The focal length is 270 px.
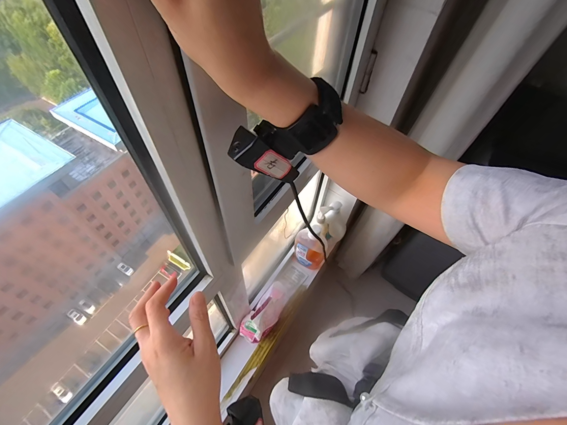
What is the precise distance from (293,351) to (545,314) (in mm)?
1360

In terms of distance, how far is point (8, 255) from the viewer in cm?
13.6

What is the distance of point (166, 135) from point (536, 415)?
0.322 metres

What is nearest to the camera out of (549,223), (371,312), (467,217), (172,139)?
(549,223)

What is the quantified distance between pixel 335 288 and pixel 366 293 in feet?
0.516

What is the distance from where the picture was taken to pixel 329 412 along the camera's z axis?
0.357 metres

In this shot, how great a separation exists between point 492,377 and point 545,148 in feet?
4.389

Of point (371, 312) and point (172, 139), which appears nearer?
point (172, 139)

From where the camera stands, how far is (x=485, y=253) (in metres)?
0.210

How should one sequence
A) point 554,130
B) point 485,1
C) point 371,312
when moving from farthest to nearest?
point 371,312, point 554,130, point 485,1

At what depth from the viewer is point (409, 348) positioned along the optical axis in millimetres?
282

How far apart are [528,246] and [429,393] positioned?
13.4 centimetres

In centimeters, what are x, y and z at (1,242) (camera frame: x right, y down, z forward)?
(-14.0, 1.5, 13.4)

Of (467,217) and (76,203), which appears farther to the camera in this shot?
(467,217)

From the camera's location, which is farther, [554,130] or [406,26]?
[554,130]

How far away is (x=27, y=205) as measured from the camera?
5.76 inches

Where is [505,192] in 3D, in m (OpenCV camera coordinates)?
(0.174, -0.016, 0.211)

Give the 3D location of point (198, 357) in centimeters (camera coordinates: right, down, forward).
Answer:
(-8.0, 13.6, 25.2)

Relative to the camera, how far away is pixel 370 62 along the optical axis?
0.632 metres

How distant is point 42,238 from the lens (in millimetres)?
154

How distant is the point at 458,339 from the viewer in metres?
0.219

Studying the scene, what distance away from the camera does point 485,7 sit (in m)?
0.781

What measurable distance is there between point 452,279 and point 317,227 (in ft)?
2.156
